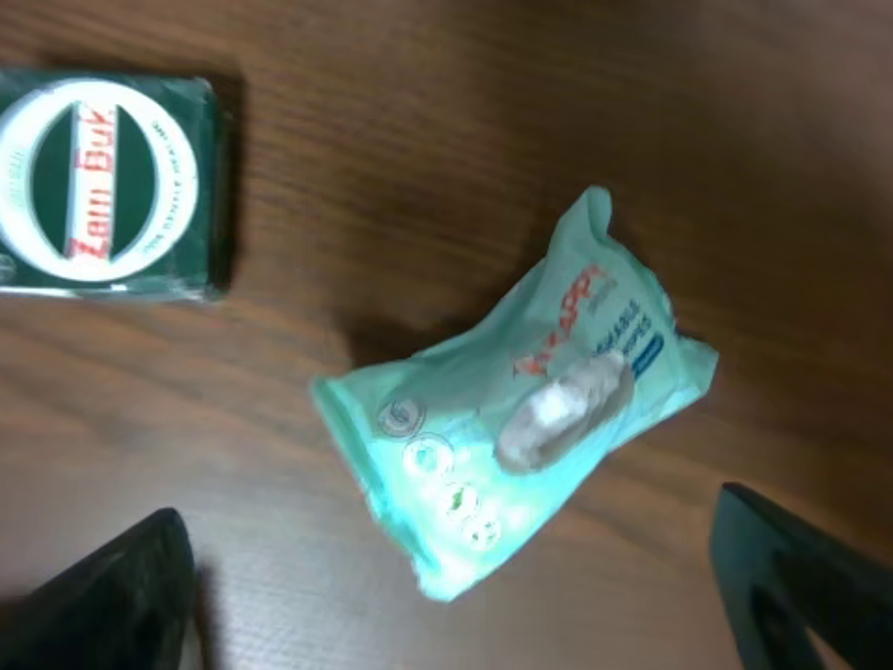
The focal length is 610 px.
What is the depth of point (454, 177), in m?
0.20
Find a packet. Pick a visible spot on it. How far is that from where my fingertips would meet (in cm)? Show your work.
Where the fingertips would meet: pixel (434, 554), depth ≈ 9.5 cm
Packet: pixel (475, 427), depth ≈ 16.6 cm
Forward = object depth - fingertip depth = 16.6 - 9.5 = 7.1 cm
Right of the fingertips ≈ 1.1 cm
Down from the fingertips ≈ -0.9 cm
Distance = √(forward² + right² + down²) = √(7.1² + 1.1² + (-0.9)²) = 7.2 cm
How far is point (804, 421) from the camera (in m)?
0.22
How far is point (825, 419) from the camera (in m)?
0.22
